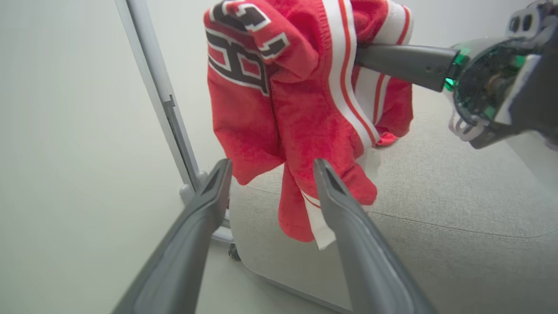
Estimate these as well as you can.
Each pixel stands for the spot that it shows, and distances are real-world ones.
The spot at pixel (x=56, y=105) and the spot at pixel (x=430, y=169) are 26.3 inches apart.
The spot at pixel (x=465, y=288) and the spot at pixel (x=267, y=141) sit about 13.0 inches from each other.
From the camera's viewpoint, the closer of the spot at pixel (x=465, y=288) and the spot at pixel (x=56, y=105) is the spot at pixel (x=465, y=288).
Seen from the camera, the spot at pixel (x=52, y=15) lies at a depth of 13.9 inches.
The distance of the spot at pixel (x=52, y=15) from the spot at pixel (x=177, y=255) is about 21.6 inches.
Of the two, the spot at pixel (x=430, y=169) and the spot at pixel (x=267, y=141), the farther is the spot at pixel (x=430, y=169).
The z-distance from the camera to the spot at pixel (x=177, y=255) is 2.5 inches.
